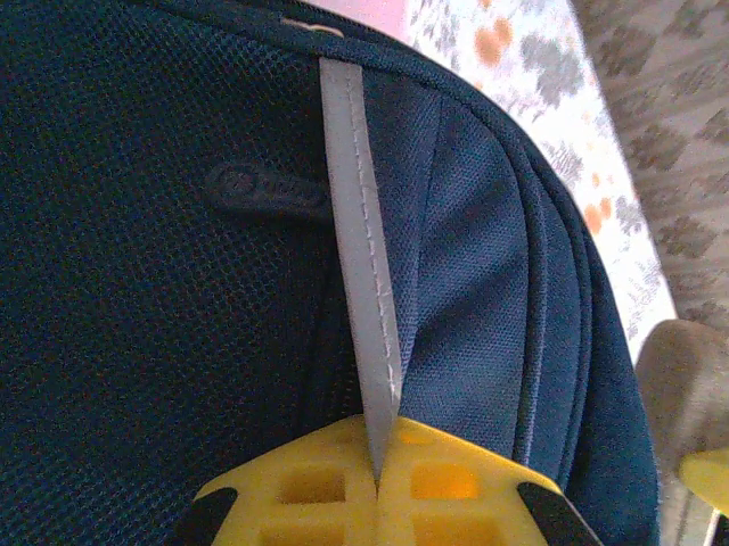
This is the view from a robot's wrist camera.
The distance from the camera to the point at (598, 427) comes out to 137 millimetres.
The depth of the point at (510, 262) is 120 millimetres.
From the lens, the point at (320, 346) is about 91 millimetres away.
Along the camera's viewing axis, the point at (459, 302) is 110 millimetres out.
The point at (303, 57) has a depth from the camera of 99 millimetres.
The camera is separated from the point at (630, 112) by 625 millimetres.
